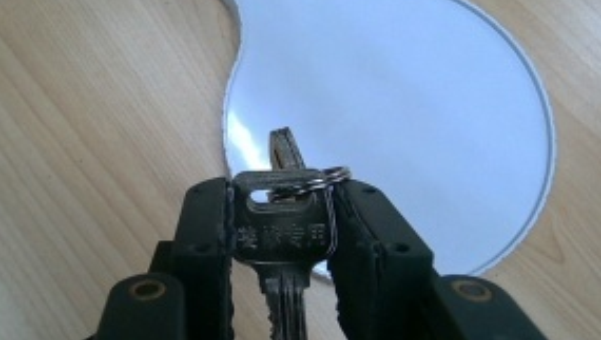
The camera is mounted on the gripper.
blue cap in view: nope
